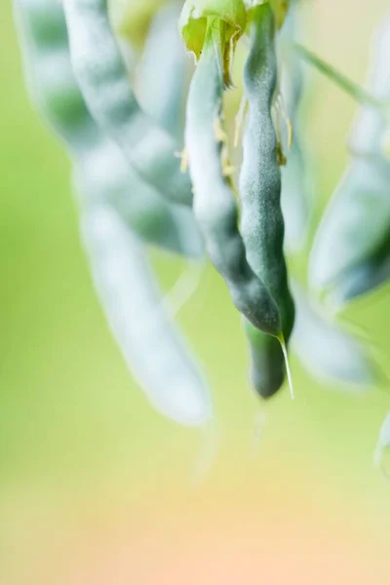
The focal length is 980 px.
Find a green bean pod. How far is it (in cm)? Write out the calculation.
Location: (263, 200)
Edges: (257, 10), (272, 393)
Apparent size = √((272 − 257)² + (393 − 10)²) = 383 px
Real size ≈ 5.8 cm
Distance = focal length × real size ÷ apparent size = 980 × 5.8 ÷ 383 = 14.8 cm
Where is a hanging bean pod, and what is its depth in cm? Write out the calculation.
Location: (220, 186)
Edges: (212, 19), (253, 324)
Apparent size = √((253 − 212)² + (324 − 19)²) = 308 px
Real size ≈ 4.5 cm
Distance = focal length × real size ÷ apparent size = 980 × 4.5 ÷ 308 = 14.3 cm
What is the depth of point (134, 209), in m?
0.18
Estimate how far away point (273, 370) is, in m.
0.16
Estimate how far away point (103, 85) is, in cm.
15.9
